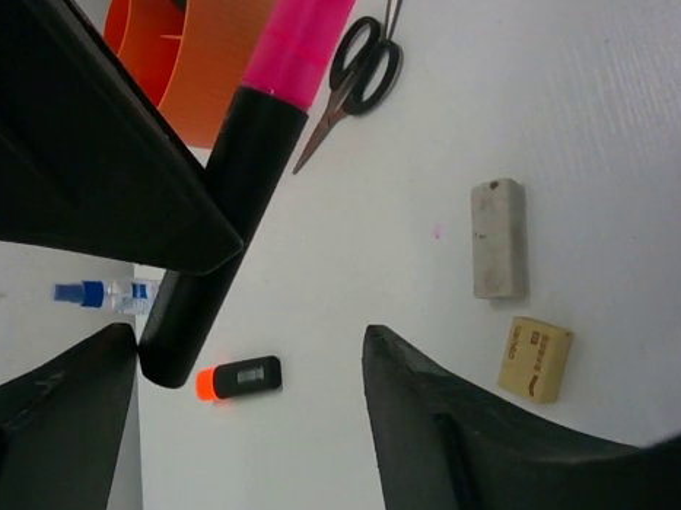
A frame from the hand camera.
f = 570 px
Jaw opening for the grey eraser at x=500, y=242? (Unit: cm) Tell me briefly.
The grey eraser at x=500, y=242 has a width of 2.3 cm.
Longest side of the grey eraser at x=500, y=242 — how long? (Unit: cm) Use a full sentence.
Measured along its longest side, the grey eraser at x=500, y=242 is about 5.3 cm.
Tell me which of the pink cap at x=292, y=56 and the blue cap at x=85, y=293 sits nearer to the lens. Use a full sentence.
Between the pink cap at x=292, y=56 and the blue cap at x=85, y=293, the lens is nearest to the pink cap.
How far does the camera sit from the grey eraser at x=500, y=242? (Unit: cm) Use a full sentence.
The estimated depth of the grey eraser at x=500, y=242 from the camera is 25.5 cm.
